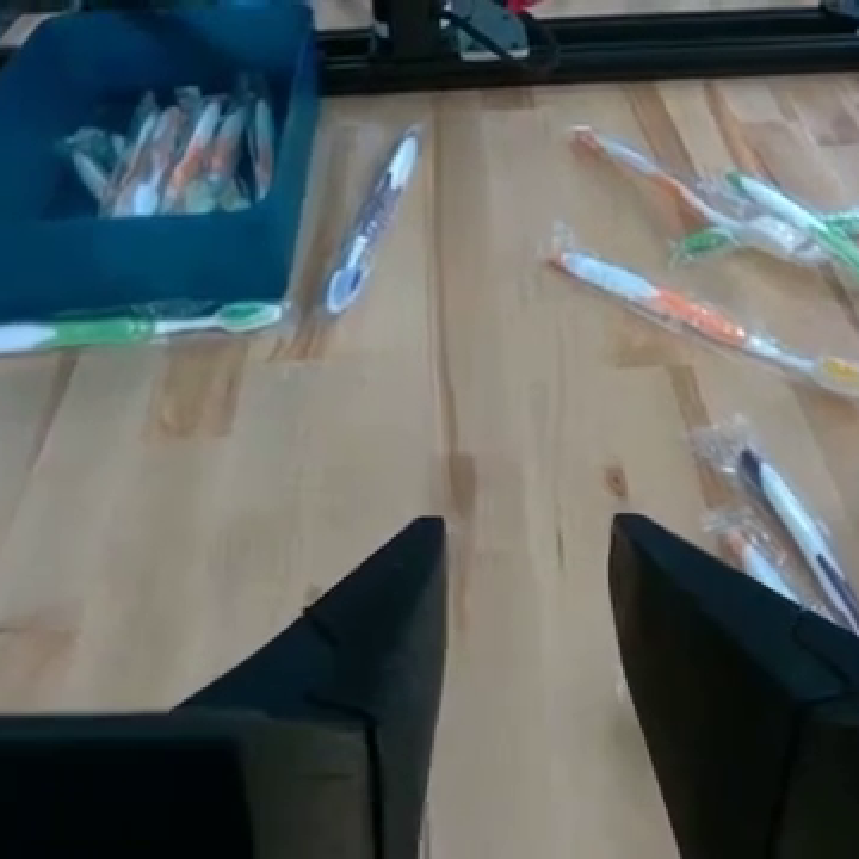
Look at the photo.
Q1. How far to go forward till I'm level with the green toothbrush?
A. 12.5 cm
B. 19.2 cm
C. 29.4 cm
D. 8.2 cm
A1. C

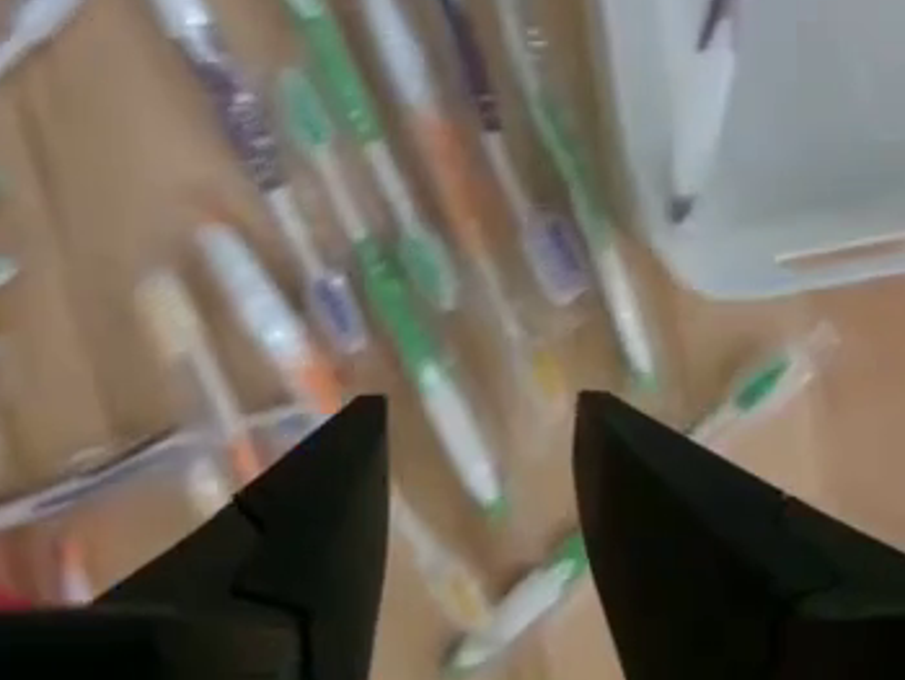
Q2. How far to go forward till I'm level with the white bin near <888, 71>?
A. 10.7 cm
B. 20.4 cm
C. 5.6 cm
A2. B

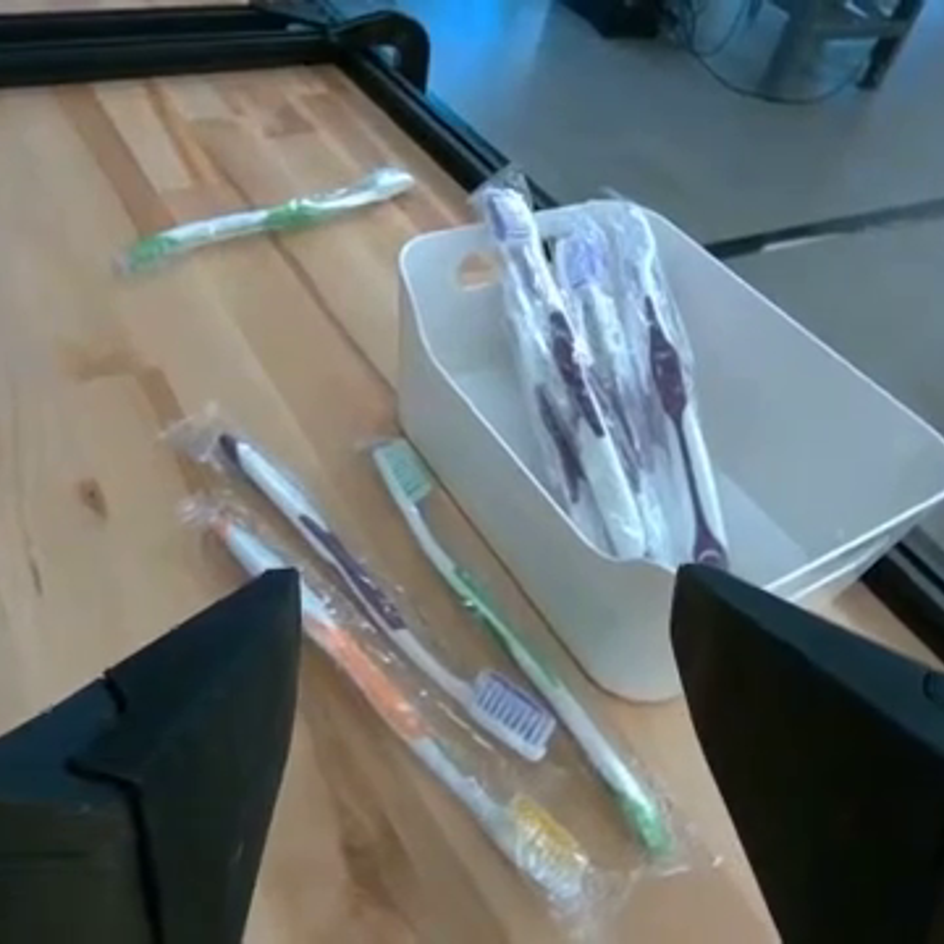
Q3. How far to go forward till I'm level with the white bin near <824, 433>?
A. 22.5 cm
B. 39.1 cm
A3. A

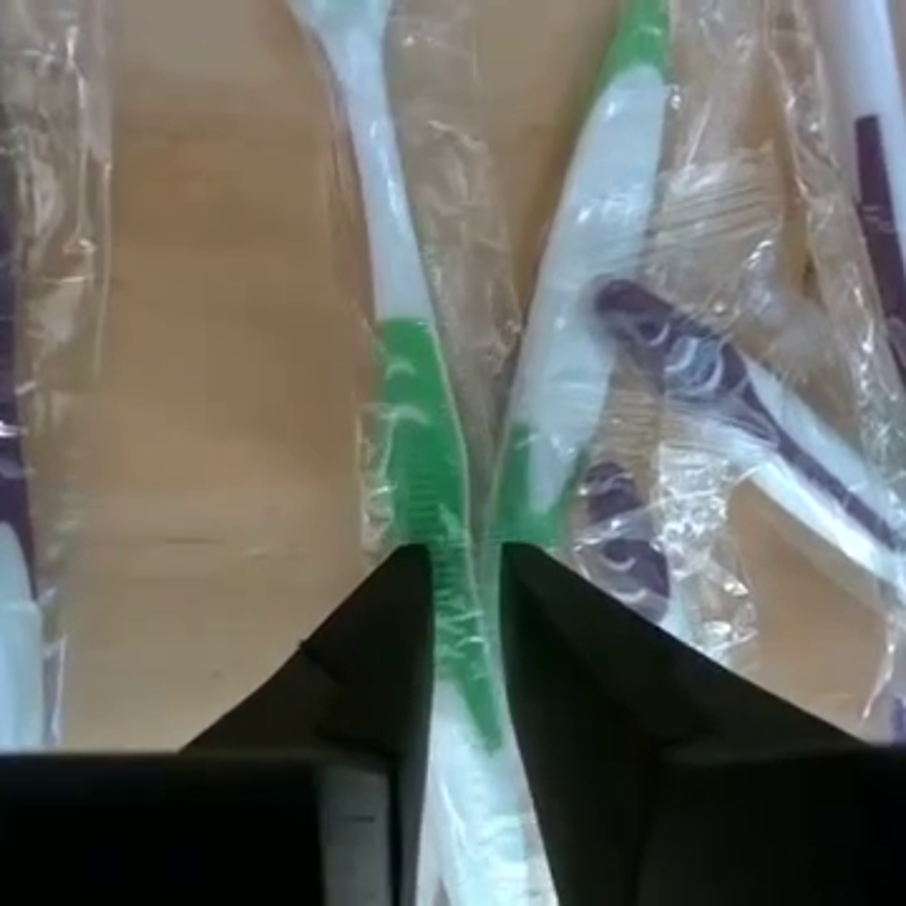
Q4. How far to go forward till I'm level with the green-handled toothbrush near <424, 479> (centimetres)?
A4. 1.4 cm

